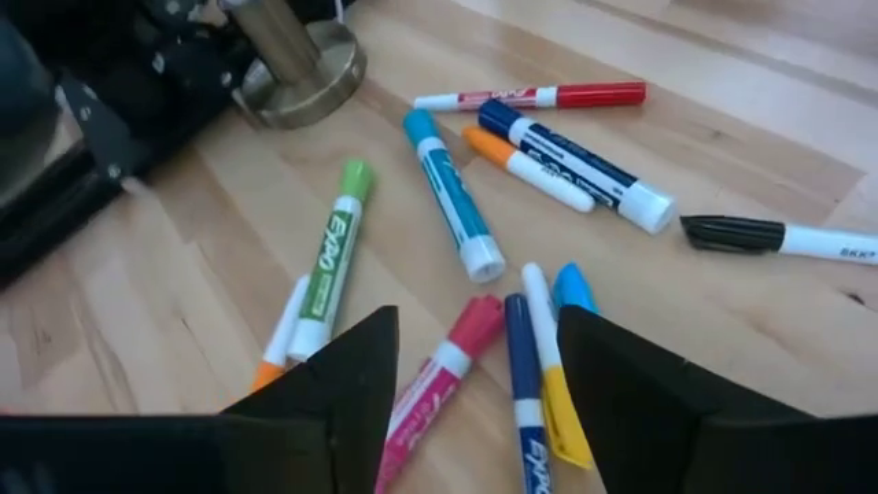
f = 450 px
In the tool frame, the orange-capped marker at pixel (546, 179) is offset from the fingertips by 2 in right, 1 in up and 5 in forward.
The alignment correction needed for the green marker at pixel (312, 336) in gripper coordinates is 3 in left and 2 in down.
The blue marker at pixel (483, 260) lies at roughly 8 in from the camera.
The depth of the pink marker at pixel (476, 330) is 8 in.
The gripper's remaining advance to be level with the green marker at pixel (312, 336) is 4 in.
